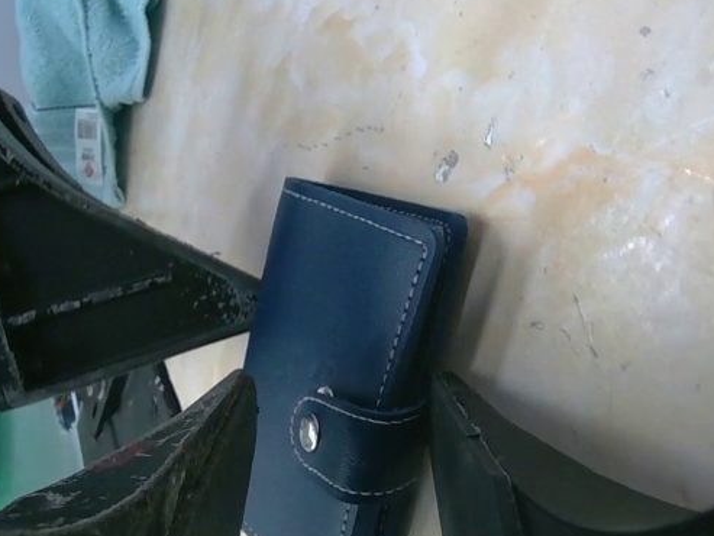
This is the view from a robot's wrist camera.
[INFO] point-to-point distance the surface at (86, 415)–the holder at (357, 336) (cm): 29.8
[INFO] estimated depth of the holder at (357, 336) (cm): 15.2
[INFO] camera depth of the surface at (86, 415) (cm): 38.6
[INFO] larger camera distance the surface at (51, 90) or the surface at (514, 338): surface at (51, 90)
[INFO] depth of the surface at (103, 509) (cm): 7.0
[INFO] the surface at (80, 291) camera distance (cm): 18.4
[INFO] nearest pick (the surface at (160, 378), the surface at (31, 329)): surface at (31, 329)
